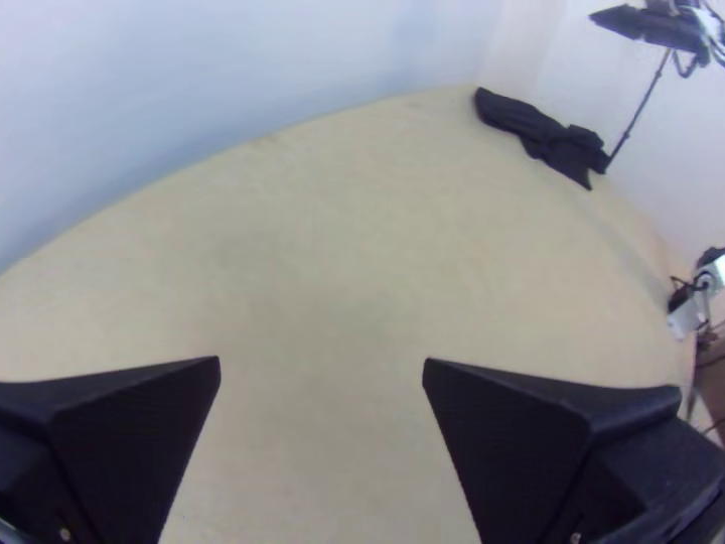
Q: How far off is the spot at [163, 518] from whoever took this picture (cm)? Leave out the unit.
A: 6
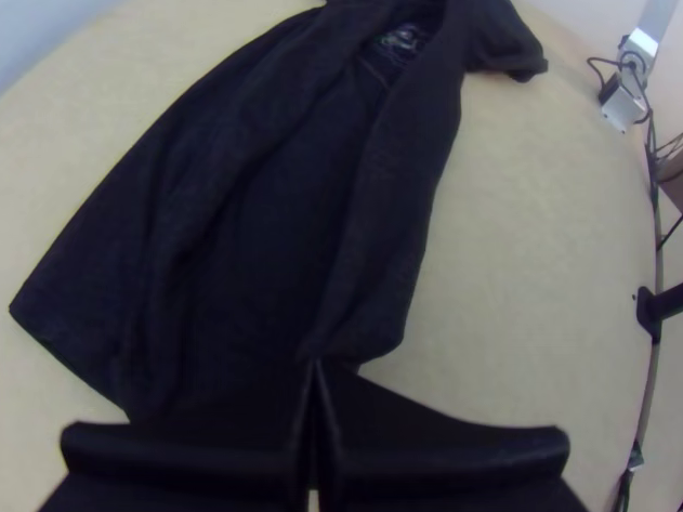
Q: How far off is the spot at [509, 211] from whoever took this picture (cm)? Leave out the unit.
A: 30
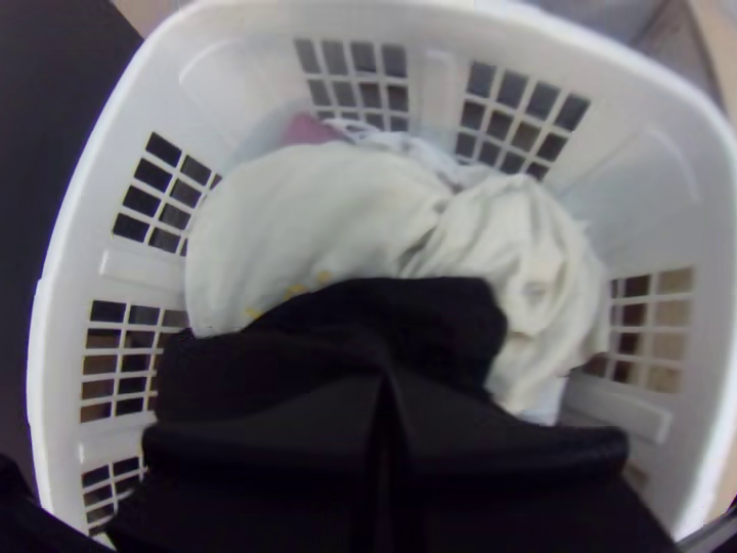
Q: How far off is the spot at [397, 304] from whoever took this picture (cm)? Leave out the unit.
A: 15
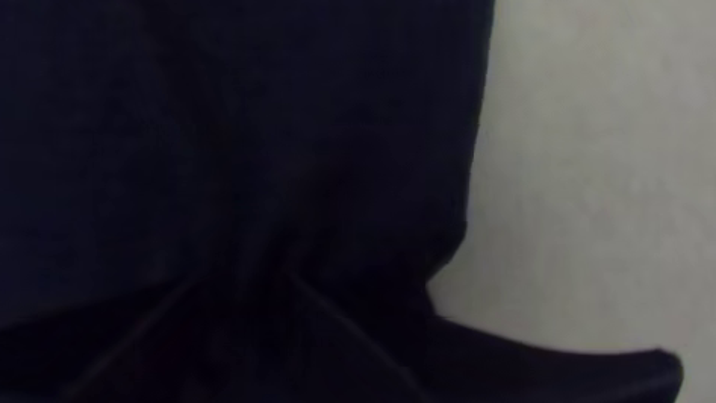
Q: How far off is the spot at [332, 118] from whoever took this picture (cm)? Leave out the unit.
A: 13
